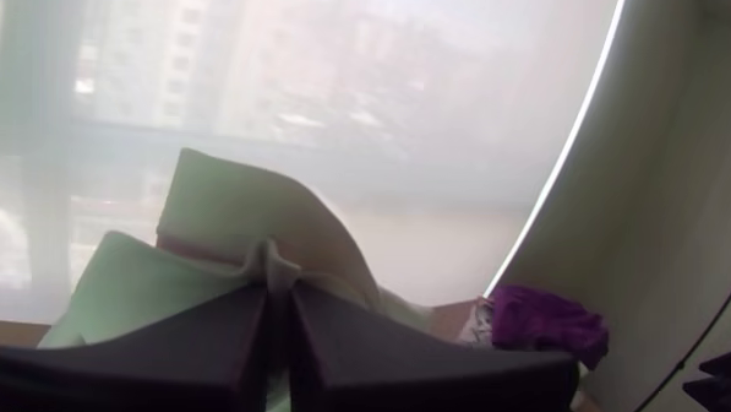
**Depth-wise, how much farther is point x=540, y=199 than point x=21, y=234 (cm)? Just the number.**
71.5

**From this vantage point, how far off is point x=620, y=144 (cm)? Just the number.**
142.2

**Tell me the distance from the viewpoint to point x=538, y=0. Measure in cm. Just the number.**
87.0

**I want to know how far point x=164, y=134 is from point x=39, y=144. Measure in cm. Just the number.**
21.8

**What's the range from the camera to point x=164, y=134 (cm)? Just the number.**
63.7

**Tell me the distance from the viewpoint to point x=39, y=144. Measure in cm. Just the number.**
52.4

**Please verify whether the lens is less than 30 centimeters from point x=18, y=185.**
no

